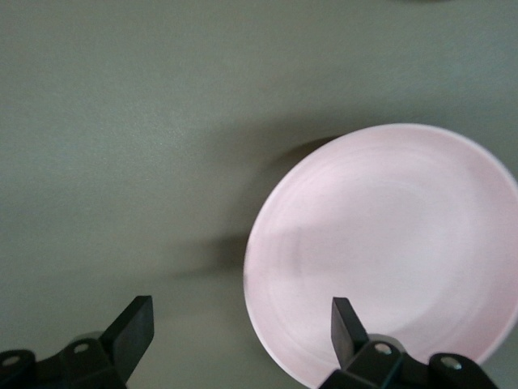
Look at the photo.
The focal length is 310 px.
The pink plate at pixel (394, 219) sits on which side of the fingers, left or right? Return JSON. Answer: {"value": "right"}
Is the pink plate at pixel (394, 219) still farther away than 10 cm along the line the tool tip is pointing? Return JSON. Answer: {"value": false}
